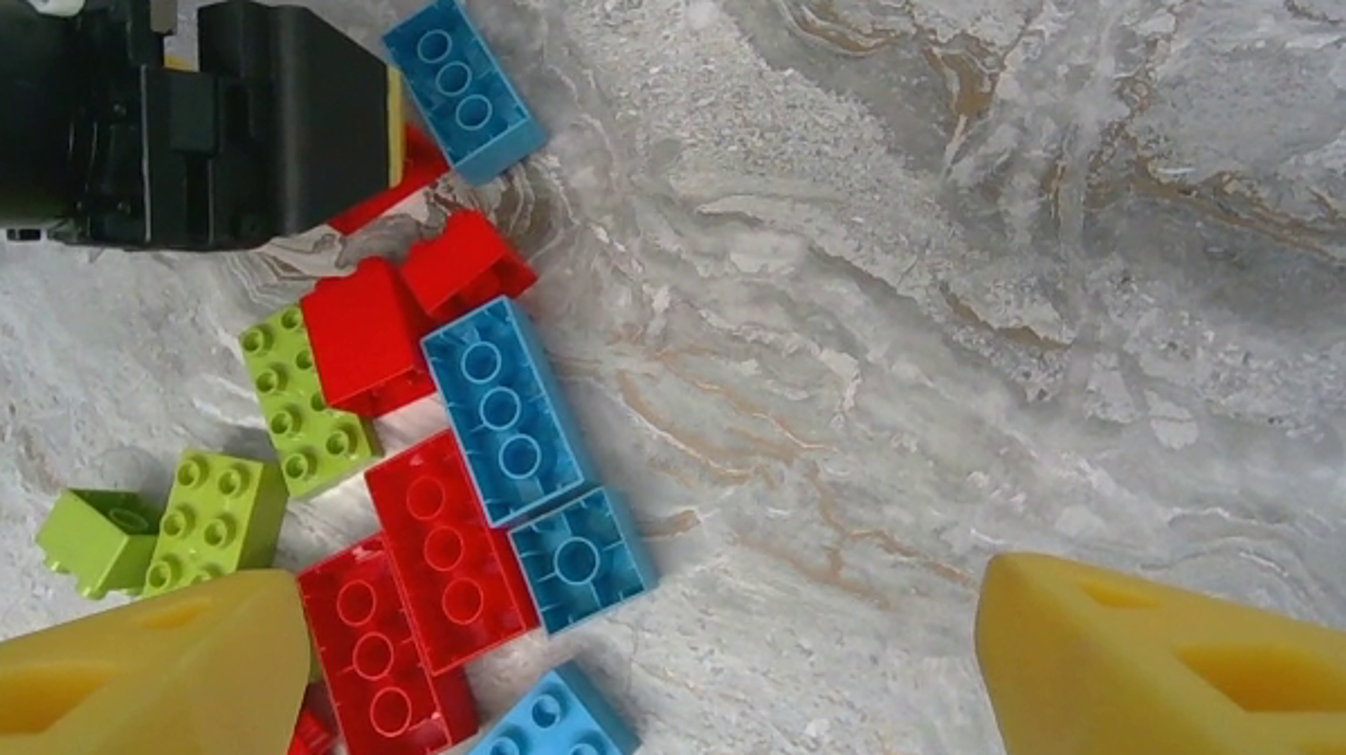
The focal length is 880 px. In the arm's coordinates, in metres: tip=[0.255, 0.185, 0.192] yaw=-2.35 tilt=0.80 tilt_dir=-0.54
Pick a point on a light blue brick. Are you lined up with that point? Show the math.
Light blue brick: pixel (475, 113)
Going straight down, the gripper lands at: (784, 584)
Offset right in the image ≈ -0.094 m
Offset up in the image ≈ 0.156 m
Image right, in the arm's axes = (cos(yaw), sin(yaw)) = (cos(-2.35), sin(-2.35)) = (-0.703, -0.711)
Image up, in the arm's axes = (-sin(yaw), cos(yaw)) = (0.711, -0.703)
Move = offset right · image right + offset up · image up = -0.094 · (-0.703, -0.711) + 0.156 · (0.711, -0.703) = (0.177, -0.043) m
Target = tip + move = (0.255, 0.185) + (0.177, -0.043) = (0.432, 0.142) m
Distance to move = √(0.177² + (-0.043)²) = 0.182 m
Lined up (within 0.02 m)? 0.182 ≥ 0.02, so no
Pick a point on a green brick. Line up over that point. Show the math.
Green brick: pixel (324, 446)
Going straight down, the gripper lands at: (784, 584)
Offset right in the image ≈ -0.144 m
Offset up in the image ≈ 0.045 m
Image right, in the arm's axes = (cos(yaw), sin(yaw)) = (cos(-2.35), sin(-2.35)) = (-0.703, -0.711)
Image up, in the arm's axes = (-sin(yaw), cos(yaw)) = (0.711, -0.703)
Move = offset right · image right + offset up · image up = -0.144 · (-0.703, -0.711) + 0.045 · (0.711, -0.703) = (0.133, 0.071) m
Target = tip + move = (0.255, 0.185) + (0.133, 0.071) = (0.388, 0.256) m
Distance to move = √(0.133² + 0.071²) = 0.151 m
Already lined up (within 0.02 m)? 0.151 ≥ 0.02, so no
